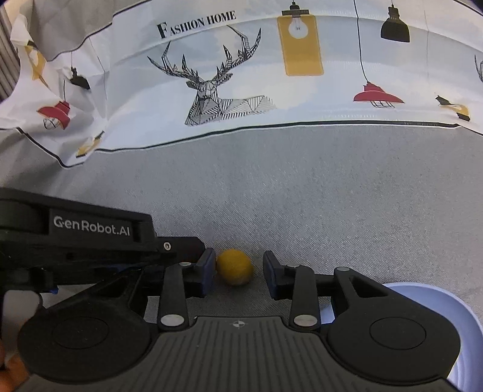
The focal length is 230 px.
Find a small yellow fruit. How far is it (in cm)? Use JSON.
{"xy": [234, 264], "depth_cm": 15.0}
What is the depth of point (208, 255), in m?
0.133
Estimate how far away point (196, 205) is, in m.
0.210
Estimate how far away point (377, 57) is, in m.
0.255
